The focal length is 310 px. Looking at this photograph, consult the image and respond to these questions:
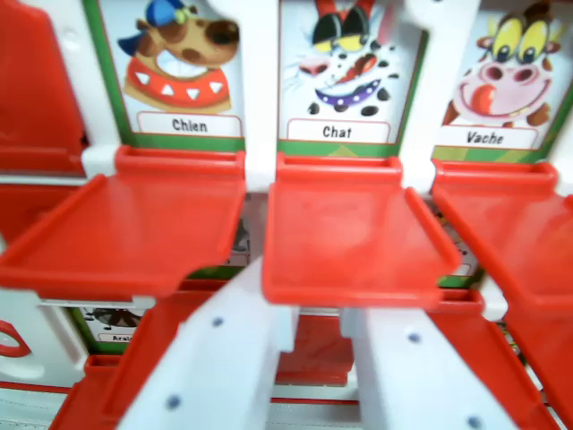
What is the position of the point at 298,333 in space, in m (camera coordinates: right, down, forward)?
(0.003, 0.039, 0.092)

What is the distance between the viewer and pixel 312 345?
95 millimetres

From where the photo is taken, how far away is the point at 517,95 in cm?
6.1

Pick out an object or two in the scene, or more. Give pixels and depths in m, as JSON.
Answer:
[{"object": "small card", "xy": [112, 324], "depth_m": 0.100}]

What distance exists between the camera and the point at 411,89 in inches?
2.38

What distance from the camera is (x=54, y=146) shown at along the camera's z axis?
0.197 ft

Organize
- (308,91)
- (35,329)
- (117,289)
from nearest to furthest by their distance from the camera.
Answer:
(117,289)
(308,91)
(35,329)

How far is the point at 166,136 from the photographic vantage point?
0.219 feet

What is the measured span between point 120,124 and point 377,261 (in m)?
0.058

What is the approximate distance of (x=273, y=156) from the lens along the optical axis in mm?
63

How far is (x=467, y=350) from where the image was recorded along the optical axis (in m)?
0.076

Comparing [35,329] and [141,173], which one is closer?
[141,173]

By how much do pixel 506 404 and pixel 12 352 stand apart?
0.142m

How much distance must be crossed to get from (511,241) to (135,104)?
0.236 ft

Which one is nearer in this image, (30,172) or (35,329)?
(30,172)

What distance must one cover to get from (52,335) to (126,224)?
0.076 meters

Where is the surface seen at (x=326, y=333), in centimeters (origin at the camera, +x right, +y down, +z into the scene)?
(1.1, 3.9, 9.2)

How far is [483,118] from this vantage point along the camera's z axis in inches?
2.52
